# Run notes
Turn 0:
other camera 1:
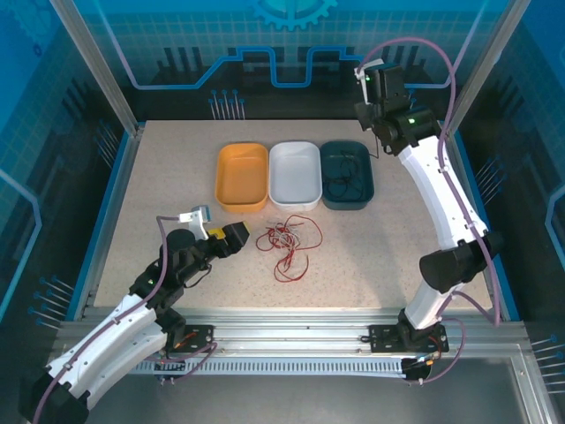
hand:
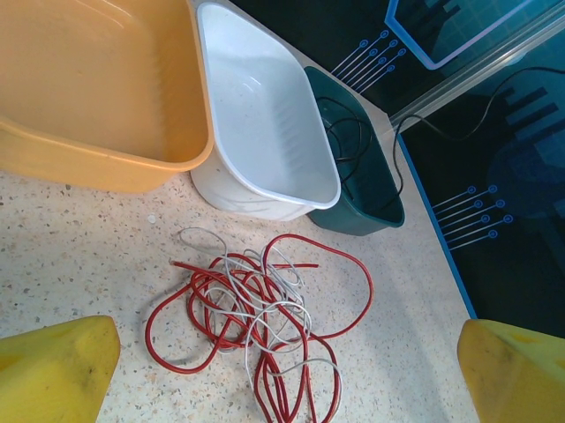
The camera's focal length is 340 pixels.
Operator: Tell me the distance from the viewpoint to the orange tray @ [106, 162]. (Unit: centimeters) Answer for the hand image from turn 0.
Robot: 20.9 cm
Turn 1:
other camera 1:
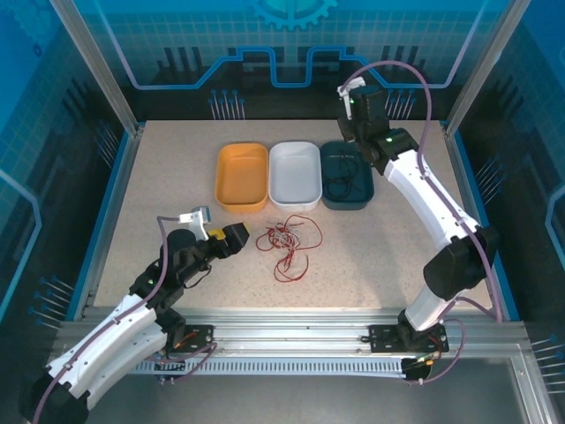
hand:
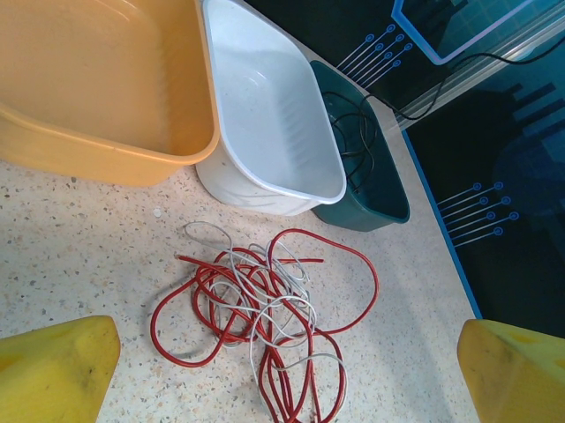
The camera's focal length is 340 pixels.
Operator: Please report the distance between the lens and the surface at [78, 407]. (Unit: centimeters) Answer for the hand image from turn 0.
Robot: 7.8 cm
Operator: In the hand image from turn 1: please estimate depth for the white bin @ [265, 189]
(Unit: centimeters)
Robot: 29.2 cm
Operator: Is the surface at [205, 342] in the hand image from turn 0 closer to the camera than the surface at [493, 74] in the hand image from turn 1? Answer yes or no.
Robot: Yes
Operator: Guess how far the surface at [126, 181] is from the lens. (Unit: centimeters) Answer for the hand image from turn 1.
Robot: 25.1 cm
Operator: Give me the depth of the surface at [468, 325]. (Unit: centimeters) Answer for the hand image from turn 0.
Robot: 8.9 cm
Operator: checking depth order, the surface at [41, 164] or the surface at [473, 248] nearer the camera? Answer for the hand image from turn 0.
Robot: The surface at [41, 164]
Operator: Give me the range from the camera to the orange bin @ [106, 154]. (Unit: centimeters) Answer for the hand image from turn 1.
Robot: 20.7 cm
